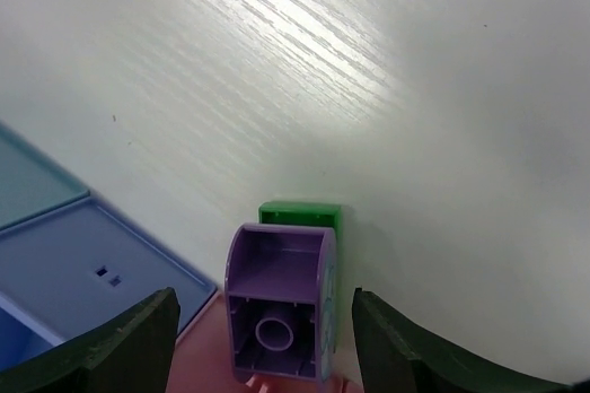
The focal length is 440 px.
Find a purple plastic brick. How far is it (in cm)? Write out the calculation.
Position in the image: (281, 265)
Edge pixels: (280, 226), (280, 375)
Span in pixels = 375 - 226 = 149 px
Physical span ≈ 5.0 cm
Depth = focal length · physical span / span in pixels = 440 · 5.0 / 149 = 14.8 cm
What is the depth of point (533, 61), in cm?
14.4
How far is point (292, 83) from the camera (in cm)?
16.5
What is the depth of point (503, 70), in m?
0.147
